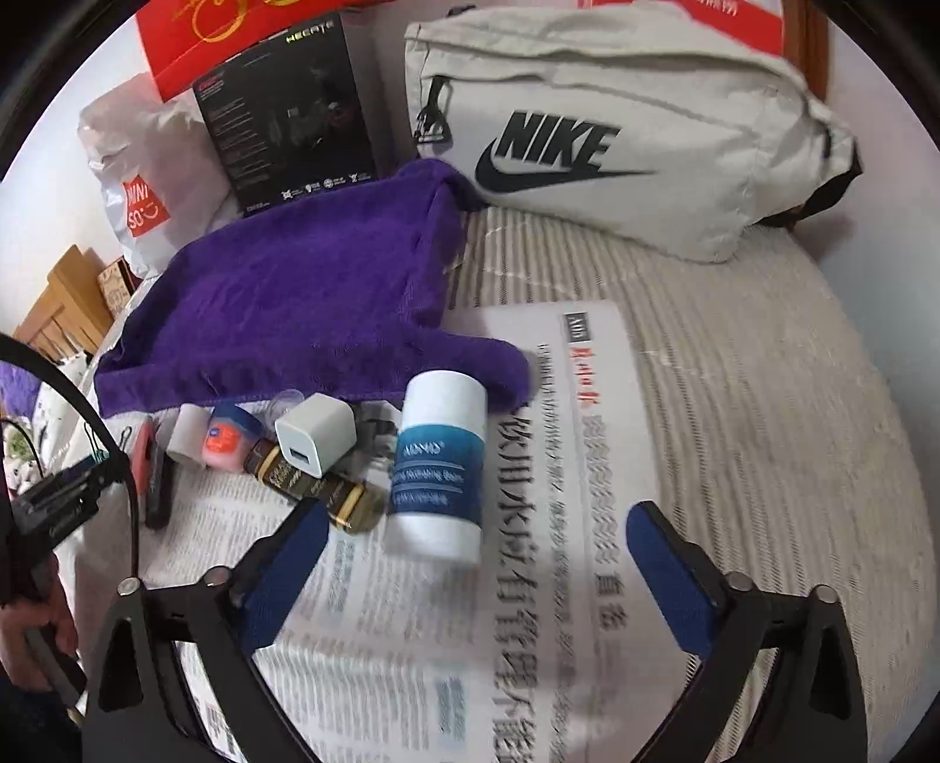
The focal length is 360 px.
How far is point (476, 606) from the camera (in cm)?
12.4
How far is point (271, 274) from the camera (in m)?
0.27
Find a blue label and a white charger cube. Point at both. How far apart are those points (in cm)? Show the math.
Blue label: at (439, 462), depth ≈ 12.8 cm
White charger cube: at (318, 430), depth ≈ 14.6 cm
Gap across the image ≈ 5.6 cm
Depth gap = 14.6 − 12.8 = 1.8 cm
Distance = √(gap across the image² + depth gap²) = √(5.6² + 1.8²) = 5.9 cm
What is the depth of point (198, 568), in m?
0.14
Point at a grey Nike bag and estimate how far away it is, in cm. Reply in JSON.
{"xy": [638, 122], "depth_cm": 17.1}
